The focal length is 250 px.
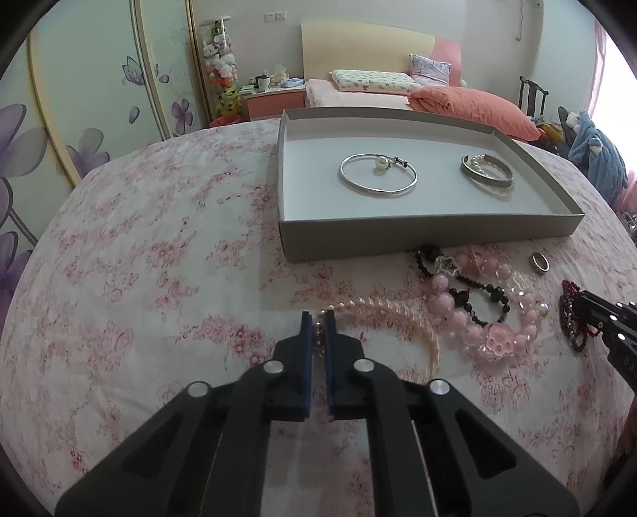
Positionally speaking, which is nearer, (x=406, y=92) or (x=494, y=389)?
(x=494, y=389)

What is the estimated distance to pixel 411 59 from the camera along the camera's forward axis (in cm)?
145.3

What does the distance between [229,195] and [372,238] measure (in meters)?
0.134

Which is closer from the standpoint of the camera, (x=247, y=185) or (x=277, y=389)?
(x=277, y=389)

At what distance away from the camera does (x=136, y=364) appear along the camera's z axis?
0.357 feet

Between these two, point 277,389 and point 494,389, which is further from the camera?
point 494,389

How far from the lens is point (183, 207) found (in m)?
0.196

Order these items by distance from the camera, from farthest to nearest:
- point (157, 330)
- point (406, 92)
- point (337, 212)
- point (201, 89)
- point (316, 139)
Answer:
point (201, 89) > point (406, 92) > point (316, 139) > point (337, 212) > point (157, 330)

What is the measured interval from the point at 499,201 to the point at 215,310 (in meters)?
0.269

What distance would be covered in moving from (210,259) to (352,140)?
20.4cm

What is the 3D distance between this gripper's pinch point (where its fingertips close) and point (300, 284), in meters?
0.026

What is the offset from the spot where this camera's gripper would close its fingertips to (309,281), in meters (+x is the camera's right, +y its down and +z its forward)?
(-0.004, -0.021, 0.015)

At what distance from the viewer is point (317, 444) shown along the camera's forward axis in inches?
3.52

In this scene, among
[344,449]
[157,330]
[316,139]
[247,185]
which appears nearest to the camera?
[344,449]

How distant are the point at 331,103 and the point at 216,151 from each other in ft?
4.093

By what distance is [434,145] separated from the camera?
0.858 ft

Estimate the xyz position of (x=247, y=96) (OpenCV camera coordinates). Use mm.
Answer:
(-526, -1218, 1479)

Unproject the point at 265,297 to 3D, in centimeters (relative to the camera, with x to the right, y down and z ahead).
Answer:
(-3.0, 2.2, 13.9)

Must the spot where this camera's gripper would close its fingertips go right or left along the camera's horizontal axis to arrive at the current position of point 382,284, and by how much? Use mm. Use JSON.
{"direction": "right", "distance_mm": 39}

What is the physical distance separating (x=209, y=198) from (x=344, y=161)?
0.425ft

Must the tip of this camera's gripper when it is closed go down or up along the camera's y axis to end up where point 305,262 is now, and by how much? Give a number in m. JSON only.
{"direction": "up", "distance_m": 0.033}

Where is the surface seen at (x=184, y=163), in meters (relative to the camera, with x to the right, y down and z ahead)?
(-0.163, -0.118, 0.253)

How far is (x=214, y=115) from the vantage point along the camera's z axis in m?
1.737

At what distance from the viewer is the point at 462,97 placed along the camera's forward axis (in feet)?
2.847

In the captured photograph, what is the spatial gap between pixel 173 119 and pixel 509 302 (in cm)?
176.3

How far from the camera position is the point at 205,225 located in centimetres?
18.0

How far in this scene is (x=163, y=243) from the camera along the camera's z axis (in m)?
0.169
